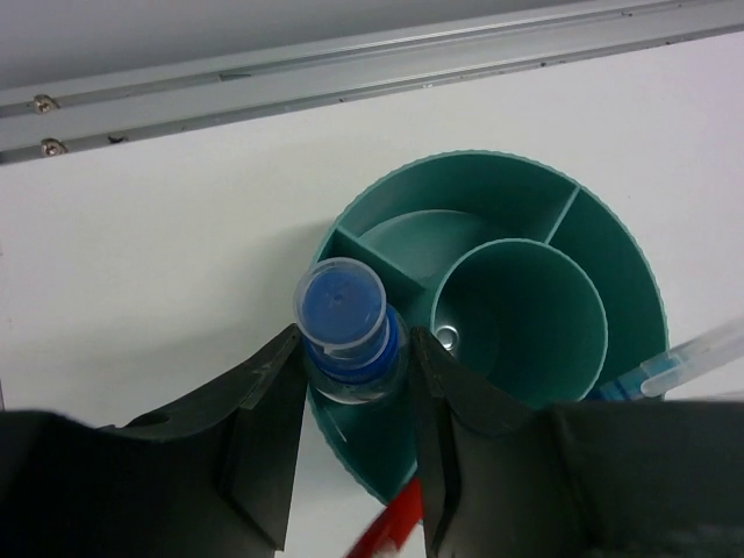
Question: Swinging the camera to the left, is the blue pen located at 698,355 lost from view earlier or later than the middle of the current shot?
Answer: earlier

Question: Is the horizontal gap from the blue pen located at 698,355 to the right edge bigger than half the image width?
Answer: no

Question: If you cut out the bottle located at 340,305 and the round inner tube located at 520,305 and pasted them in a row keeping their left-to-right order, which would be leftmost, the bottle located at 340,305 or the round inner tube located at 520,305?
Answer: the bottle

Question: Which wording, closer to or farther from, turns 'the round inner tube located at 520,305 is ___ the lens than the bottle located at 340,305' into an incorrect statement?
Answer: closer to

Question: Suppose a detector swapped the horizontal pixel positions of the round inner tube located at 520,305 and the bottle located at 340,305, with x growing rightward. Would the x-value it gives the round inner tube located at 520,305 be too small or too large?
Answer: too small

